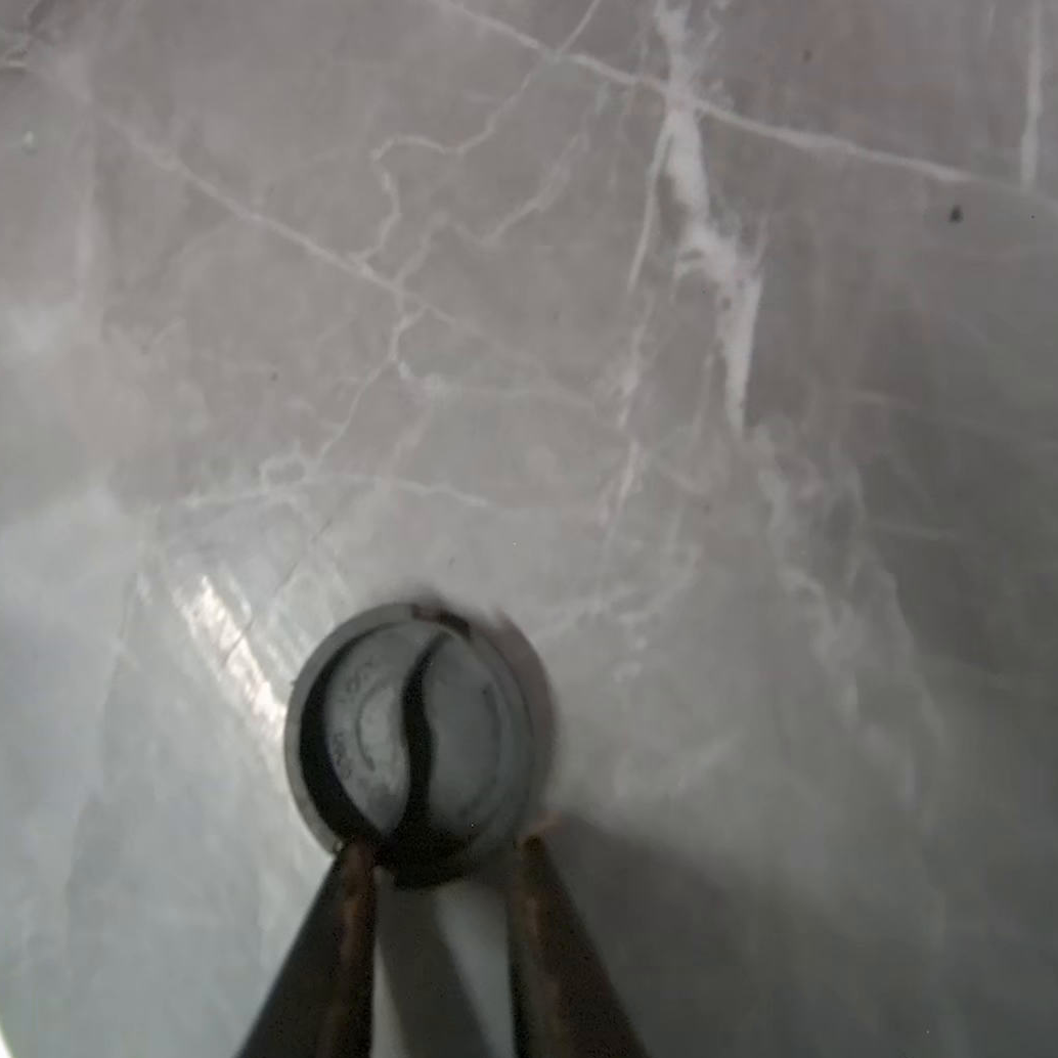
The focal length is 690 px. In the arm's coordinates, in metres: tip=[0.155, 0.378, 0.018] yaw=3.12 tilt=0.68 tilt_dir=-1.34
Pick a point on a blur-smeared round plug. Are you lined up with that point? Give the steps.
Blur-smeared round plug: at (470, 725)
Spot straight below the gripper: (450, 871)
Offset right in the image: about 0.003 m
Offset up in the image: about 0.019 m
Image right, in the arm's axes = (cos(yaw), sin(yaw)) = (cos(3.12), sin(3.12)) = (-1.000, 0.022)
Image up, in the arm's axes = (-sin(yaw), cos(yaw)) = (-0.022, -1.000)
Move = offset right * image right + offset up * image up = 0.003 * (-1.000, 0.022) + 0.019 * (-0.022, -1.000) = (-0.003, -0.019) m
Target = tip + move = (0.155, 0.378) + (-0.003, -0.019) = (0.152, 0.359) m
Distance to move = sqrt((-0.003)^2 + (-0.019)^2) = 0.019 m
Lined up (within 0.02 m)? 0.019 < 0.02, so yes
